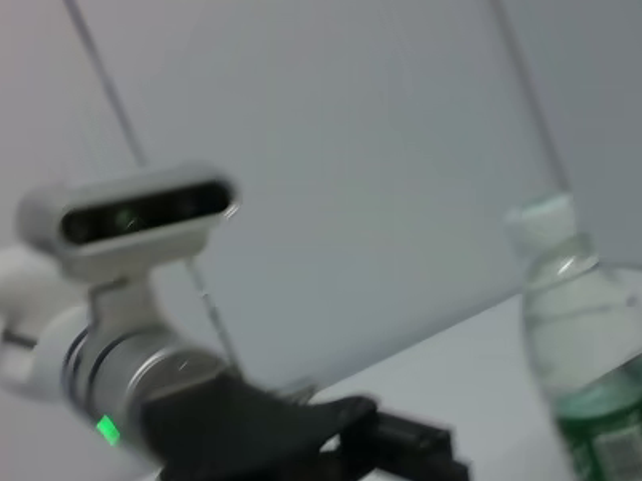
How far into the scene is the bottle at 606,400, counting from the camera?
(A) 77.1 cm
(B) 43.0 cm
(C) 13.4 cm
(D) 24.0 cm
B
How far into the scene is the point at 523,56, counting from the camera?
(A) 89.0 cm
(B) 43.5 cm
A
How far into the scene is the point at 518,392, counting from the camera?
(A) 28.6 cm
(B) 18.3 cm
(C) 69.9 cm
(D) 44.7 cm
C
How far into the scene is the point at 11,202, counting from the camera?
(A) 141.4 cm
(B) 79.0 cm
B
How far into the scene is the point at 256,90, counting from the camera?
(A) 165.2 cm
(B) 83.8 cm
B
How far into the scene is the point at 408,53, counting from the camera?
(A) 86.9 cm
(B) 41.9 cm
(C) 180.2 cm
A
